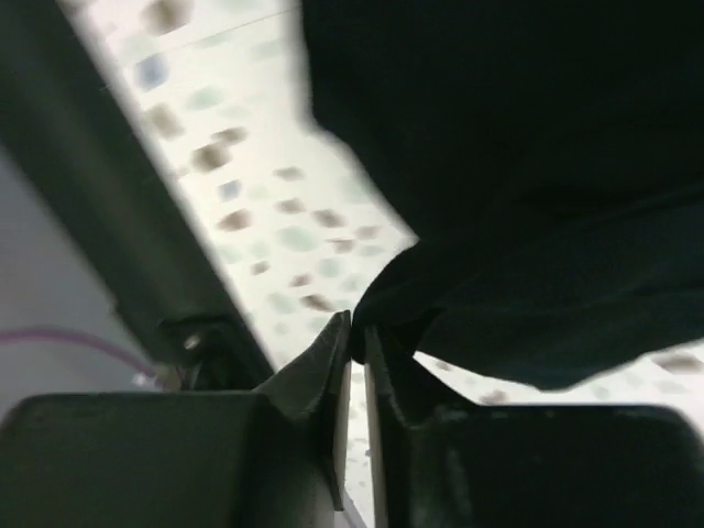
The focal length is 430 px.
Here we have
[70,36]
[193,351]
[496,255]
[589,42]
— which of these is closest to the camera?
[589,42]

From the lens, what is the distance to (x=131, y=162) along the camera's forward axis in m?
0.25

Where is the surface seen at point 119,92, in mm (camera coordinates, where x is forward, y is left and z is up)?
(229, 129, 95)

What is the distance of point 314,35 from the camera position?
18.3 centimetres

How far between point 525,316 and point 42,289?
1.263 feet

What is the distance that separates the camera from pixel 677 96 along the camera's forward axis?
0.497ft

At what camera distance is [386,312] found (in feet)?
0.49

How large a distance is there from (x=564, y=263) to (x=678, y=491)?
164 mm

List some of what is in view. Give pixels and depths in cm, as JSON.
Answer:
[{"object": "black t-shirt", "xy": [506, 165], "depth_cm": 18.7}]

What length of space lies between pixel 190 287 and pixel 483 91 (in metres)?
0.23

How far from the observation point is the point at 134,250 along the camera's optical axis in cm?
29.8

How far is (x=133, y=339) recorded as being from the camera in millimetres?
346

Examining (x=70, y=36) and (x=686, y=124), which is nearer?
(x=686, y=124)

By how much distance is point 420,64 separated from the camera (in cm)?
17.2

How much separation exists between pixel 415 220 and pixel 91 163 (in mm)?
200

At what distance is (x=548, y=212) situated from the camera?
181 millimetres

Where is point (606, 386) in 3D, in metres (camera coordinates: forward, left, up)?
(0.259, -0.148, -0.070)

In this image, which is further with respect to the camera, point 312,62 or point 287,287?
point 287,287
